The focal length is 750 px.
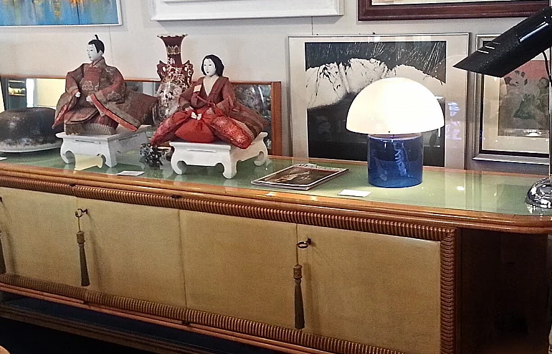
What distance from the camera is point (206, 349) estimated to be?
9.64 feet

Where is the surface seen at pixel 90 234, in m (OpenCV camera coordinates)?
(-0.63, 0.20, 2.53)

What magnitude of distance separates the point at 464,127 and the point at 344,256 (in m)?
0.65

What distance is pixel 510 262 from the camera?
2.24 metres

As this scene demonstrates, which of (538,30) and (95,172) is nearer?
(538,30)

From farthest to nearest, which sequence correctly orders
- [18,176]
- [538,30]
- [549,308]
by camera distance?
[18,176] → [549,308] → [538,30]

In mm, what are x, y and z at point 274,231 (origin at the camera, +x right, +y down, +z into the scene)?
(-6, 159, 2176)

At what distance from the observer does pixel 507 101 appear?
2.34 metres

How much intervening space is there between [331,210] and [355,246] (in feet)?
0.38

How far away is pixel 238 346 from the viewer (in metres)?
2.89

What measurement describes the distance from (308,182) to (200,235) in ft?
1.22

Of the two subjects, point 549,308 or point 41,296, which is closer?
point 549,308

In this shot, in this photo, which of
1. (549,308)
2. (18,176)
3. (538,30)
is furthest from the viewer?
(18,176)

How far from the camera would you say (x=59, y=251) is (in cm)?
262

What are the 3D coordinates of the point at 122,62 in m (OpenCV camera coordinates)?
(-0.62, -0.46, 3.00)

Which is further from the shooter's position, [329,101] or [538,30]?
[329,101]

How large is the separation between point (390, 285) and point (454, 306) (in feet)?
0.57

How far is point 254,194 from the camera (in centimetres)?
218

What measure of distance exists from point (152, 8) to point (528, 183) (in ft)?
5.00

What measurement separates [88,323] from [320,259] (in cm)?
150

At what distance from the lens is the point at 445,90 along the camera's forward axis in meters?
2.40

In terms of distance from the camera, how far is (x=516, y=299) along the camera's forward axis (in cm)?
224

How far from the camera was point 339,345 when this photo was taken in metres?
2.16
